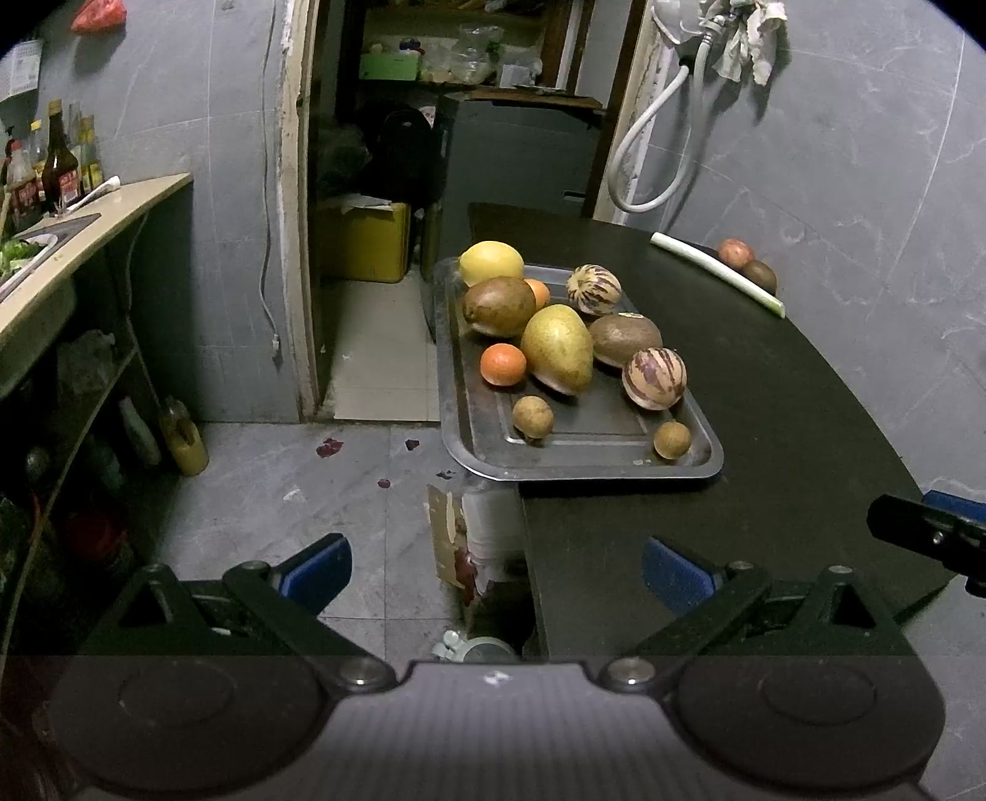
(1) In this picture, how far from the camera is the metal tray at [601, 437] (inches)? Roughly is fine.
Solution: It's about 13 in away.
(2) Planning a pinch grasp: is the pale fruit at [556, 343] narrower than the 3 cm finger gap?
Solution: No.
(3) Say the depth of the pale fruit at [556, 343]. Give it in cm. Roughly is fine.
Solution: Roughly 33 cm from the viewpoint.
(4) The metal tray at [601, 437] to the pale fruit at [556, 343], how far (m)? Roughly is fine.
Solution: Just about 0.08 m.
